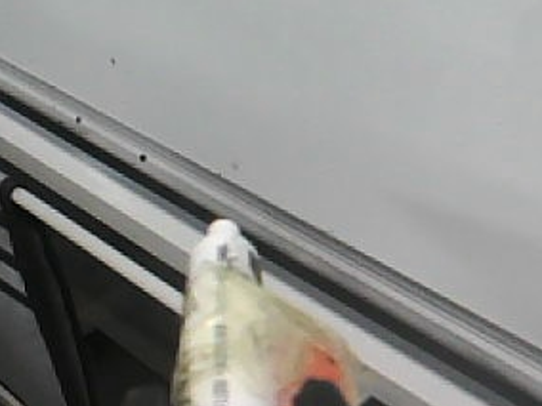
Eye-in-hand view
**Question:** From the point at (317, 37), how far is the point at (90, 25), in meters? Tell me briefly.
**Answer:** The real-world distance between the point at (317, 37) and the point at (90, 25) is approximately 0.133 meters.

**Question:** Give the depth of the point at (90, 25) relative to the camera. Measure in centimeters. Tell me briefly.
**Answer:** The camera sees the point at (90, 25) at a depth of 39.4 centimeters.

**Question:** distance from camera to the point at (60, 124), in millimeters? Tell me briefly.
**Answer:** The point at (60, 124) lies at roughly 462 millimeters from the camera.

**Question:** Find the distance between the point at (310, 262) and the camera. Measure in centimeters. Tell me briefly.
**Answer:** The estimated depth of the point at (310, 262) from the camera is 36.6 centimeters.

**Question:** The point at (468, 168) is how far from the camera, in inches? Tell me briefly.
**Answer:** The estimated depth of the point at (468, 168) from the camera is 11.2 inches.

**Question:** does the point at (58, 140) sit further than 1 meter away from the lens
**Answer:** no

